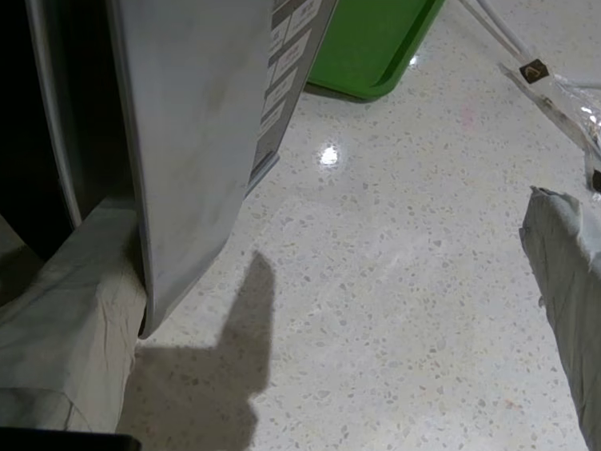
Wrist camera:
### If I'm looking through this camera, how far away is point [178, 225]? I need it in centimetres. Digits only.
11.2

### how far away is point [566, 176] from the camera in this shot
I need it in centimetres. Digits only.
35.2

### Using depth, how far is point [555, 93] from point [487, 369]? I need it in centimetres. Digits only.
20.7

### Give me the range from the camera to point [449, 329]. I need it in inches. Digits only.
11.2

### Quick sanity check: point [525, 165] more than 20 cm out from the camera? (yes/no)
yes

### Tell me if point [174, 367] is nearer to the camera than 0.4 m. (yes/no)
yes

